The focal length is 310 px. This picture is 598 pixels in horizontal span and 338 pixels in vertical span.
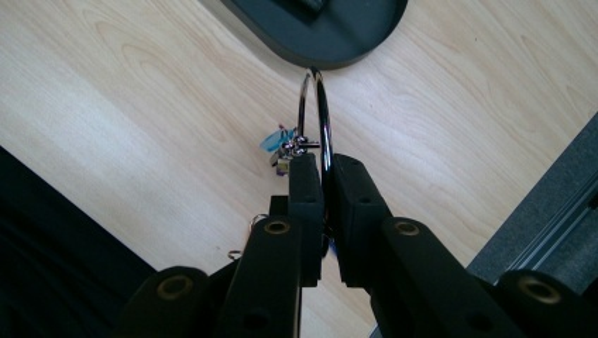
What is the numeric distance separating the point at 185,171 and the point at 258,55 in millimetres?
131

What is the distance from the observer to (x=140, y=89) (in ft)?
0.929

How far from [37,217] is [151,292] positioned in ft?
1.026

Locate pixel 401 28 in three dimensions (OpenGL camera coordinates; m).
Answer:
(0.104, 0.142, -0.309)

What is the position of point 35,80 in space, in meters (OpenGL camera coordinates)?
(-0.236, 0.079, -0.273)

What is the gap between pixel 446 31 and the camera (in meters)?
0.315

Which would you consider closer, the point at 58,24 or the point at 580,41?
the point at 58,24

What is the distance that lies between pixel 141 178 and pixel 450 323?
0.294m

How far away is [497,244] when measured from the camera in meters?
1.086

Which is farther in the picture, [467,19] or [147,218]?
[467,19]

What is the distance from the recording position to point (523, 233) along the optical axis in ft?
3.570

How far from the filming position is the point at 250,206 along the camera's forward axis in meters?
0.298

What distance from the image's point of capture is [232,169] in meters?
0.295

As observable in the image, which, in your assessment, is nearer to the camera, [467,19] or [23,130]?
[23,130]

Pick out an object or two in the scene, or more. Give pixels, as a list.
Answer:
- metal key ring (315, 111)

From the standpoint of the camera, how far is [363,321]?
315 mm

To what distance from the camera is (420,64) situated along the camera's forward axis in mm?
313

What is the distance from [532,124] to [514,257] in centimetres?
99.8
